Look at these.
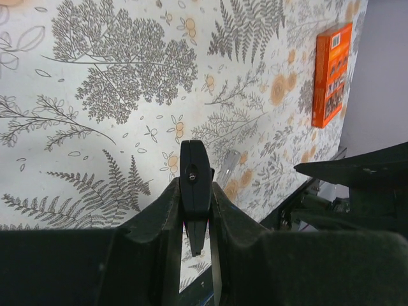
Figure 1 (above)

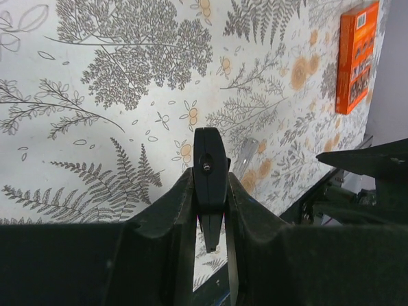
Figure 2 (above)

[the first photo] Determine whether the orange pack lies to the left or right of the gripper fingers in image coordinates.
Right.

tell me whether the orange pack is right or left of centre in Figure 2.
Right.

